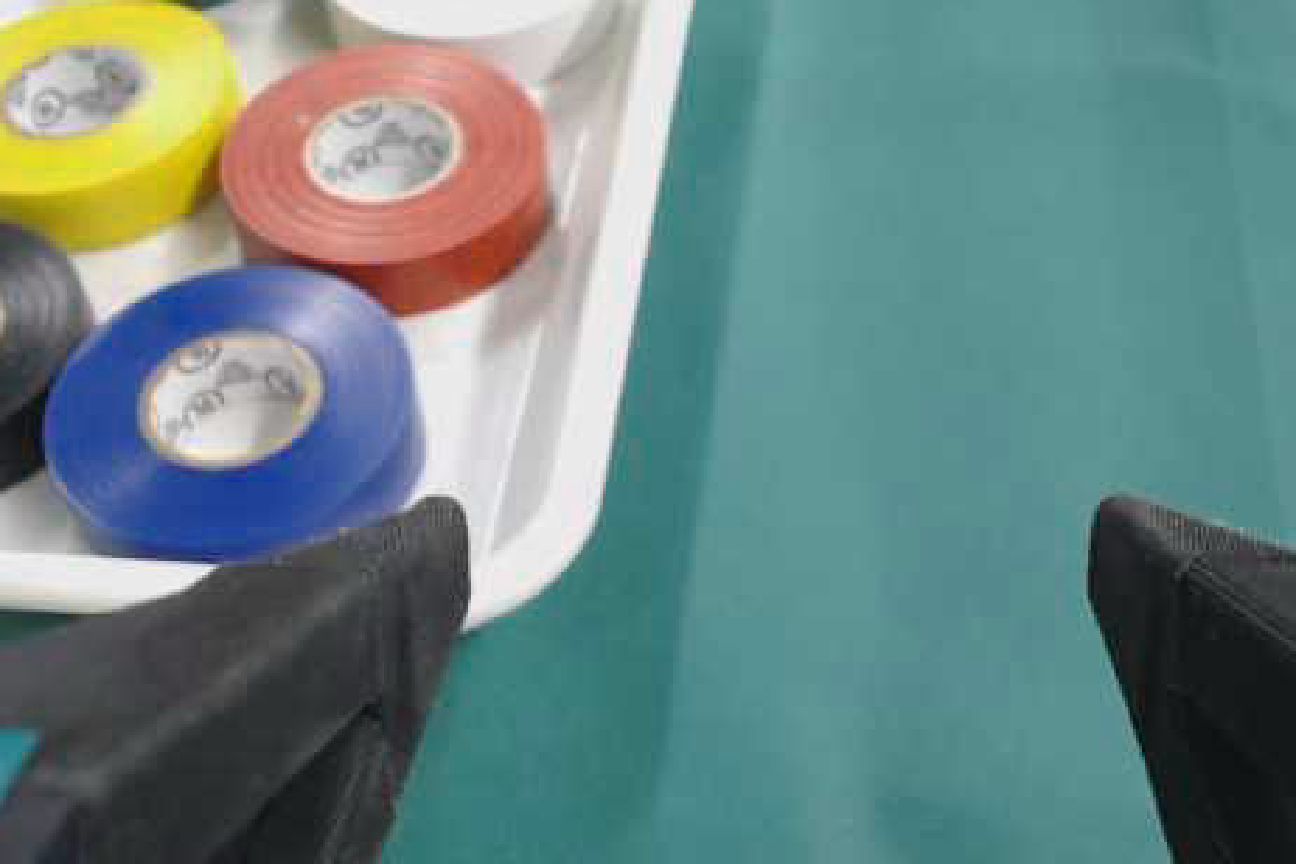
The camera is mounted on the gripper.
depth of the yellow roll seen at (77, 124) (cm) = 43
the red-orange roll seen at (388, 166) - width (cm) = 7
